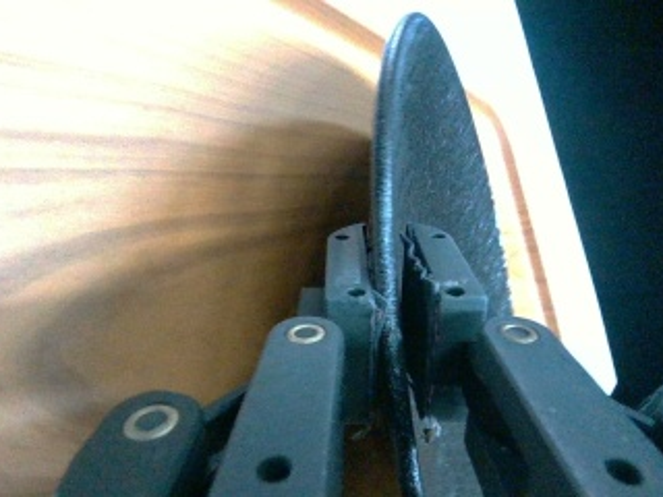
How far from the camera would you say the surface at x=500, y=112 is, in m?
0.372 meters
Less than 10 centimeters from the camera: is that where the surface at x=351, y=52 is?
no
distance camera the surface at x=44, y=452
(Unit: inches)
3.2 inches
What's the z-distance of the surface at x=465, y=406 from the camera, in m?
0.081 meters
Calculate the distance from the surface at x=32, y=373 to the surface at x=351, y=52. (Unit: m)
0.170 meters
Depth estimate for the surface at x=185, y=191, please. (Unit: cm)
11.8 centimeters
